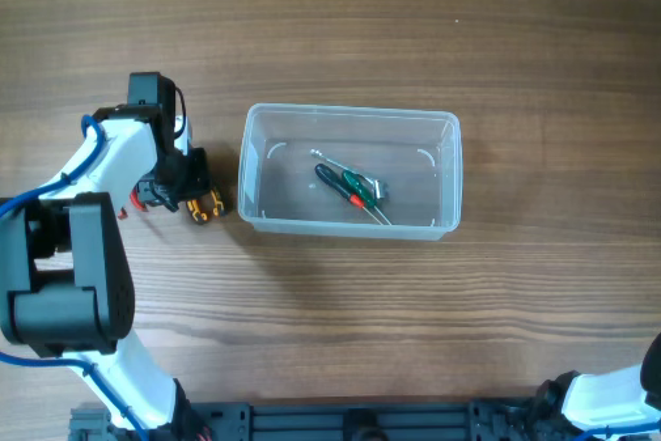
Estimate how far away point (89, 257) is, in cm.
47.6
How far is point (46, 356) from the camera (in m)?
0.513
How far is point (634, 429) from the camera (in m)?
0.591
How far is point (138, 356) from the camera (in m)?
0.601
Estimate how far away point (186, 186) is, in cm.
83.7
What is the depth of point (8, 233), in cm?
47.4
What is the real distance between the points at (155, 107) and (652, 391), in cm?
56.4
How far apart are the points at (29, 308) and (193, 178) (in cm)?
38.4
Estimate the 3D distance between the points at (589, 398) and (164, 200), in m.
0.592
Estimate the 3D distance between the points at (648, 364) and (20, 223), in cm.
52.6
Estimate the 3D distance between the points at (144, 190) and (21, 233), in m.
0.368
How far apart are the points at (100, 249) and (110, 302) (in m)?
0.044
